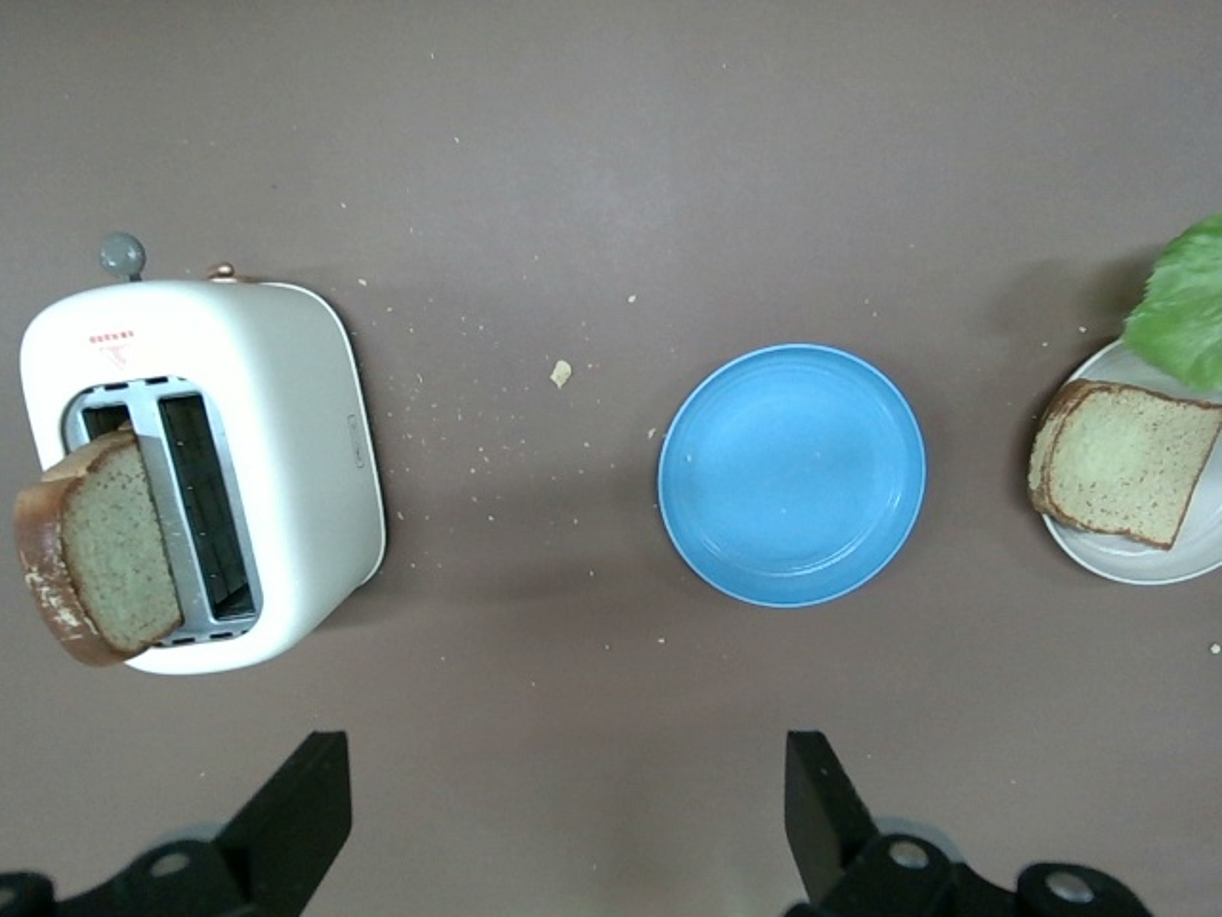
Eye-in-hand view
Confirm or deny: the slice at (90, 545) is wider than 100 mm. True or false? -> False.
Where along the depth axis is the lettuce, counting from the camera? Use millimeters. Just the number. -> 465
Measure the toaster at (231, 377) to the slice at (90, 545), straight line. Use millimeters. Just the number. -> 106
